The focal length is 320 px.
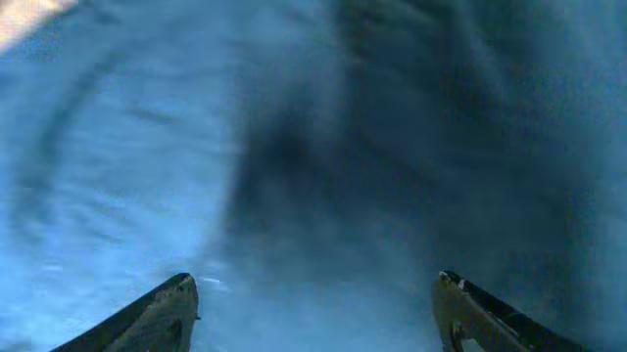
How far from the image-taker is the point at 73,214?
17.0cm

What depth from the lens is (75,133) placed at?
6.66 inches

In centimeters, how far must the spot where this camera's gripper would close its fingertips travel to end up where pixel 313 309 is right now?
8.0

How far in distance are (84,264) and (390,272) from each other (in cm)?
16.4

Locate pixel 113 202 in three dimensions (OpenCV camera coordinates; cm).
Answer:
(-10.9, 1.4, 17.0)

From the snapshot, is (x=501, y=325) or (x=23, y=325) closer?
(x=501, y=325)

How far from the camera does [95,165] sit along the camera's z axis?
0.556 ft

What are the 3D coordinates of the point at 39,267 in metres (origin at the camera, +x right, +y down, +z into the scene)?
(-0.150, 0.049, 0.171)

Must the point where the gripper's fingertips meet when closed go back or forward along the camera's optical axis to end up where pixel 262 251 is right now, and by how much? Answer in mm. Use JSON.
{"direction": "forward", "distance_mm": 72}

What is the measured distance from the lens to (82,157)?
16.9 centimetres

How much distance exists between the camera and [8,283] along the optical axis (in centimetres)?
17.0

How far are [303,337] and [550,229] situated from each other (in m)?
0.144

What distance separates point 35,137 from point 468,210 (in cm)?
23.4

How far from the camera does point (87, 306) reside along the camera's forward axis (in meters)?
0.170

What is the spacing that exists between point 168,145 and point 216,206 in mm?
42

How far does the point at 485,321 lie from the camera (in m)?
0.068

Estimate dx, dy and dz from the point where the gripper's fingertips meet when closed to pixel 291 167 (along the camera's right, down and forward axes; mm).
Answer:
(-12, -38, 74)

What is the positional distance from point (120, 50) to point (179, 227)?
101 millimetres

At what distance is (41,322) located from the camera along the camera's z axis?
0.171m

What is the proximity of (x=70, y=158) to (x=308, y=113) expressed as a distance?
0.130 m

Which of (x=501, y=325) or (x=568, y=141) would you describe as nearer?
(x=501, y=325)

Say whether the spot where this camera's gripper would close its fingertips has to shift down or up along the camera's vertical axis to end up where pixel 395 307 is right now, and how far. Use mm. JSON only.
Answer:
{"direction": "down", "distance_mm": 36}

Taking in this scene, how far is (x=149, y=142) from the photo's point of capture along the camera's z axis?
0.170 metres

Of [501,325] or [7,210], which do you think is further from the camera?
[7,210]

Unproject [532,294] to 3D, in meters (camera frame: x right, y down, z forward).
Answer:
(0.118, 0.065, 0.173)
